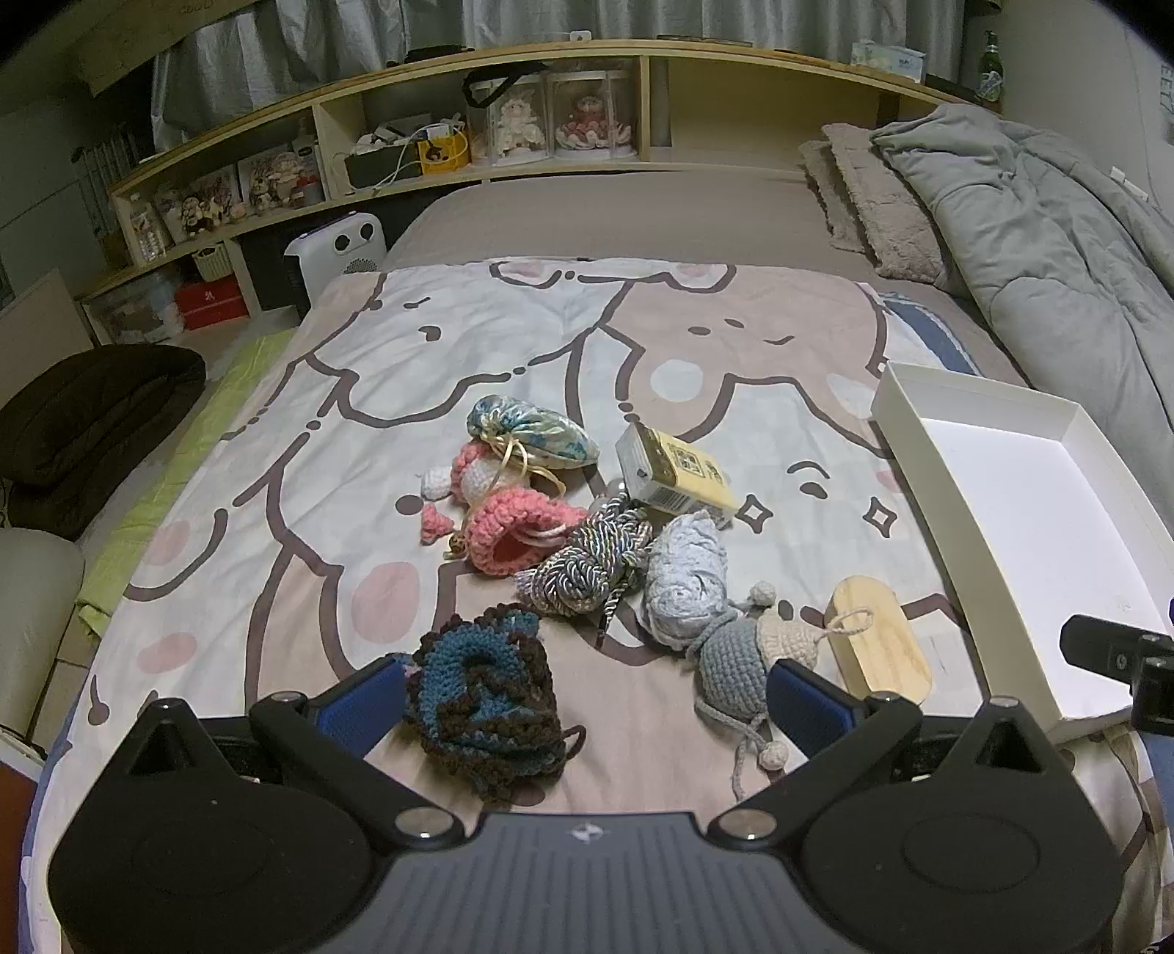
The photo shows the pale yarn ball, relative to the blue-brown crochet pouch at pixel <485, 705>, on the right.
With the blue-brown crochet pouch at pixel <485, 705> as the reference, the grey crochet toy lies to the right in the picture.
The horizontal direction the white tray at pixel <947, 470> must move in the image to reach the floral drawstring bag at pixel <529, 434> is left.
In the image, the oval wooden block at pixel <877, 646> is, relative to the pink crochet pouch at pixel <514, 536>, on the right.
In this photo, the way the yellow box at pixel <676, 470> must go, left or right, to reach the white tray at pixel <947, 470> is right.
Along the camera's depth axis, the floral drawstring bag at pixel <529, 434> relative to the blue-brown crochet pouch at pixel <485, 705> is farther.
